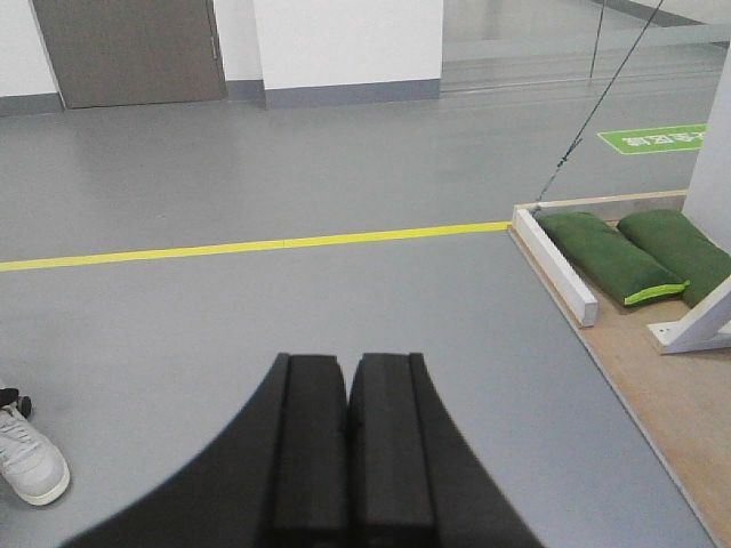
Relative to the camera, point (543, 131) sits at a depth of 259.3 centimeters.
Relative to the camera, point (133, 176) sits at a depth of 240.6 centimeters.
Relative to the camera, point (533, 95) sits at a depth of 302.8 centimeters.
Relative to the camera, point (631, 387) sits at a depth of 125.6 centimeters.
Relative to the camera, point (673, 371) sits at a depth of 128.7 centimeters.
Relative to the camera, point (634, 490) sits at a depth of 105.8 centimeters.
